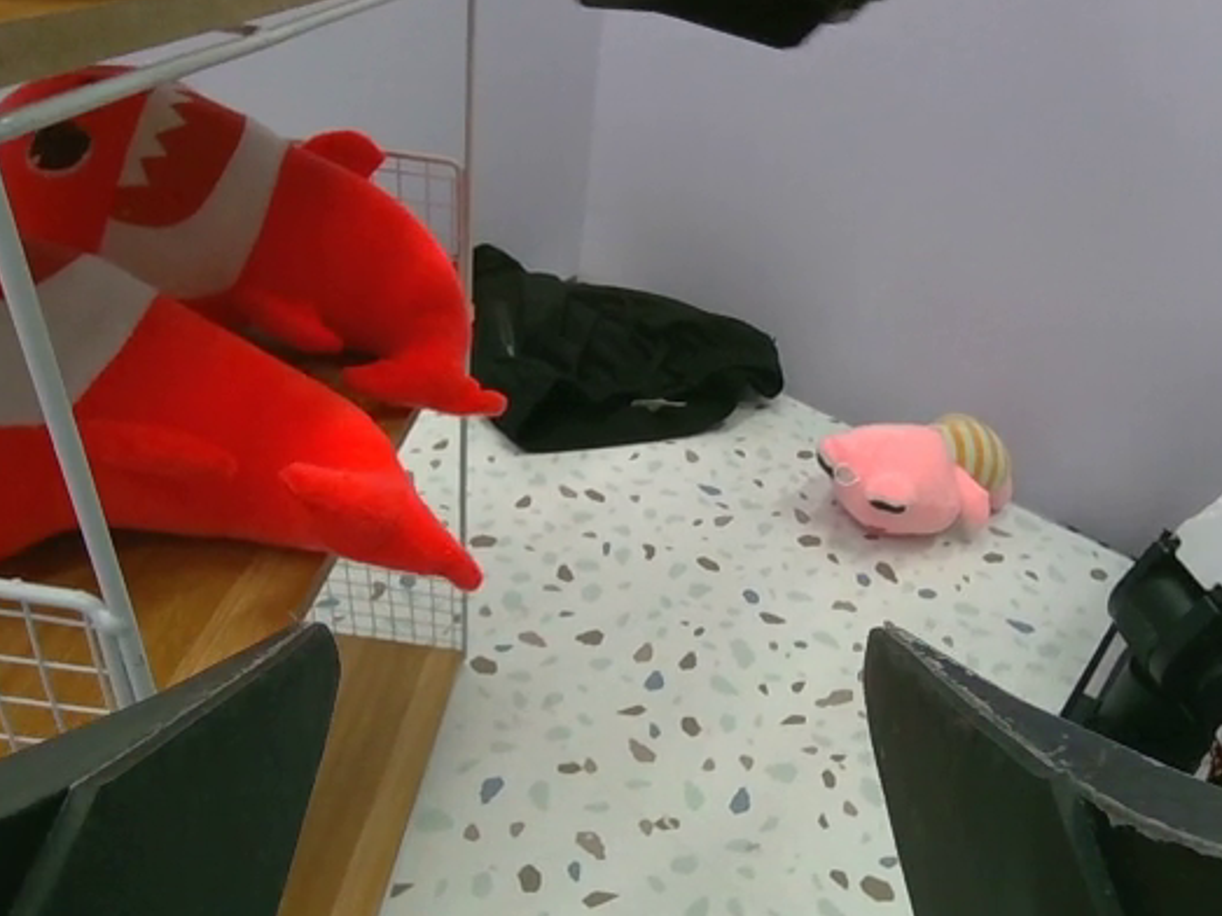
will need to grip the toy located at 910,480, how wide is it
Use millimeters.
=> 91 millimeters
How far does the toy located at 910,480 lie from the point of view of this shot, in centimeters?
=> 72.6 centimeters
